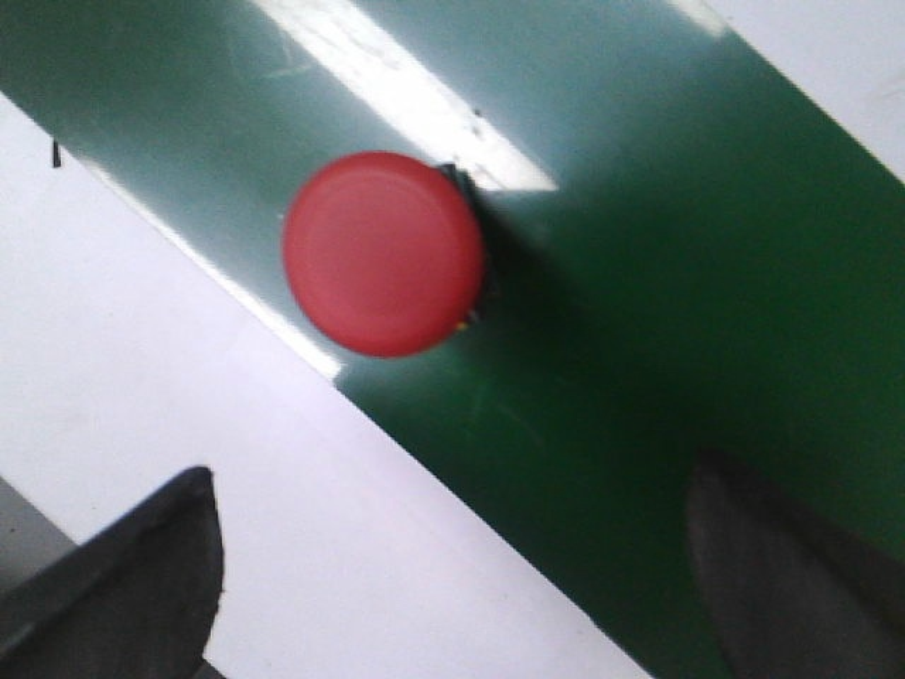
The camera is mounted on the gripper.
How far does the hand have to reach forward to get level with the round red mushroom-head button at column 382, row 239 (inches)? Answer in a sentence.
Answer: In the pointing direction, the distance still to close between the jaws and the round red mushroom-head button at column 382, row 239 is 1.4 in.
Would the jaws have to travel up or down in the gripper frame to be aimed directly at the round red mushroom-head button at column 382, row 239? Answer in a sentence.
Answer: In the end effector's frame, the vertical direction toward the round red mushroom-head button at column 382, row 239 is up.
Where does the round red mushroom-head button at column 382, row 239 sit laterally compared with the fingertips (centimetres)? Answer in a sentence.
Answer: With respect to the gripper tips, the lateral displacement of the round red mushroom-head button at column 382, row 239 is 1.6 cm left.
